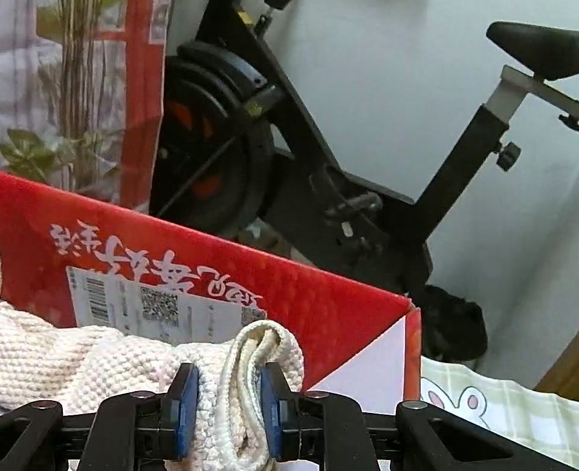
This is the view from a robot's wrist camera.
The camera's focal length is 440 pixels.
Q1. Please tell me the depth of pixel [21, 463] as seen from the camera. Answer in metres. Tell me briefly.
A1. Pixel [21, 463] has a depth from the camera of 0.057 m.

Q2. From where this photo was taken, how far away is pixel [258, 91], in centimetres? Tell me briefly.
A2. Along the camera's viewing axis, pixel [258, 91] is 91.4 cm out.

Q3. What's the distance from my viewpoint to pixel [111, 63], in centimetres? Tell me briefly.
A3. The distance between the lens and pixel [111, 63] is 75.0 cm.

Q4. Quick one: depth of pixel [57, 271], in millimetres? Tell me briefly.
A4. Pixel [57, 271] is at a depth of 262 mm.

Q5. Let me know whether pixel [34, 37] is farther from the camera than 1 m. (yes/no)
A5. No

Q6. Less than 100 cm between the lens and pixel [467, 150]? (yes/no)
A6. Yes

